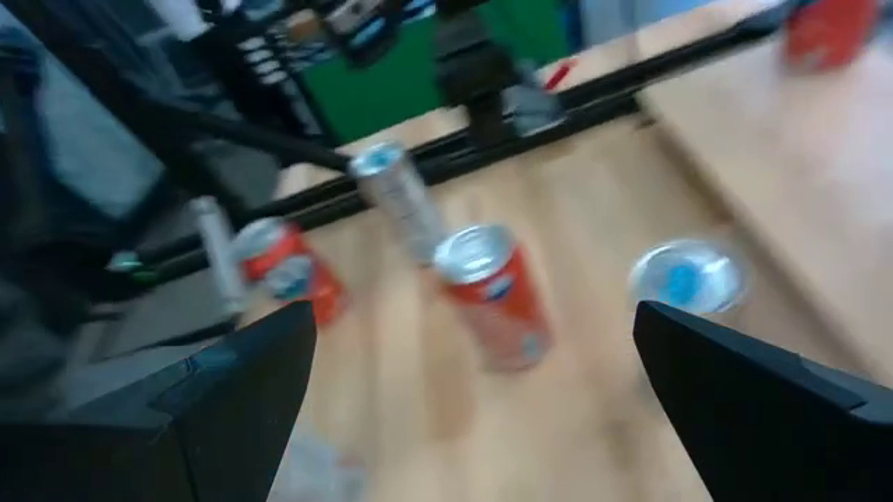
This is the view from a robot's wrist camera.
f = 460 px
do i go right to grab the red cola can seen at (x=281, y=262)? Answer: no
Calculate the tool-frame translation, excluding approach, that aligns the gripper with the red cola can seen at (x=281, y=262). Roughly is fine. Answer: left 16cm / down 11cm
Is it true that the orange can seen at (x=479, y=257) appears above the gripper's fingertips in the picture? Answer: yes
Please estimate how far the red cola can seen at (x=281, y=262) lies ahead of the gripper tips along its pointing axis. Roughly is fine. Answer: 30cm
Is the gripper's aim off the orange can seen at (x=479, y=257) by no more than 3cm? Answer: no
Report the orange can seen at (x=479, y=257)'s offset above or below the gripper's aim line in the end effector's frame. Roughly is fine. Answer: down 6cm
